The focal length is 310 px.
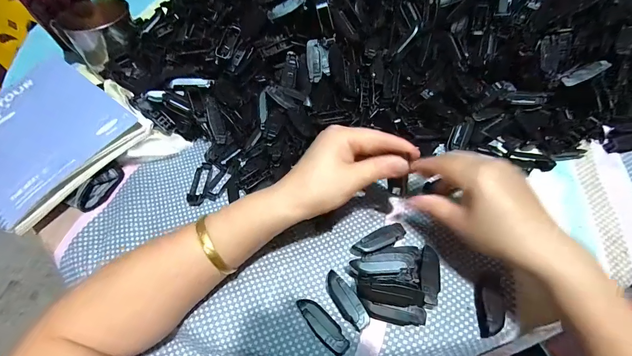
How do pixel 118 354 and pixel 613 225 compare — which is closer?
pixel 118 354

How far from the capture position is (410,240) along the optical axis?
31.6 cm

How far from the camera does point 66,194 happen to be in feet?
1.126

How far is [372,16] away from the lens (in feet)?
1.219

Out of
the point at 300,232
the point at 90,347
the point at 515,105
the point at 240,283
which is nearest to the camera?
the point at 90,347

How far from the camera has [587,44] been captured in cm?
36.0

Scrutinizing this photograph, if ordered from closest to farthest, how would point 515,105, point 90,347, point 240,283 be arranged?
point 90,347 < point 240,283 < point 515,105

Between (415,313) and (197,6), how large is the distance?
0.424 meters

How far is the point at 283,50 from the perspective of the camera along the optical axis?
1.268ft

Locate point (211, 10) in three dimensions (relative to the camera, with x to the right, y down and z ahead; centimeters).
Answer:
(-13.0, -20.8, 38.6)

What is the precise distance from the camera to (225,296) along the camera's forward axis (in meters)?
0.291

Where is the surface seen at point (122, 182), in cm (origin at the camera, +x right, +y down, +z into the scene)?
(-23.4, 0.5, 37.5)

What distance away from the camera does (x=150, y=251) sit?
249 mm

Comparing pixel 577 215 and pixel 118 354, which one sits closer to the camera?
pixel 118 354

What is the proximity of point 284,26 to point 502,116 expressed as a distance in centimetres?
28.3

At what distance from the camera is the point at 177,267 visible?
25.4 centimetres

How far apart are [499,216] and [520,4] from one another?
0.945ft

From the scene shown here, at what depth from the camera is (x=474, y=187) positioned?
0.244 meters

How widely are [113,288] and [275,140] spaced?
204 millimetres

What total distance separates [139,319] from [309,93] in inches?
11.20

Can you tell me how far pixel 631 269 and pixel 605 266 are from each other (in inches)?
0.97

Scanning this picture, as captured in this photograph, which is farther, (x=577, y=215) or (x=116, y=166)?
(x=116, y=166)

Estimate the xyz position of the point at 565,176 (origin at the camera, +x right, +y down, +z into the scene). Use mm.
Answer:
(289, -2, 360)
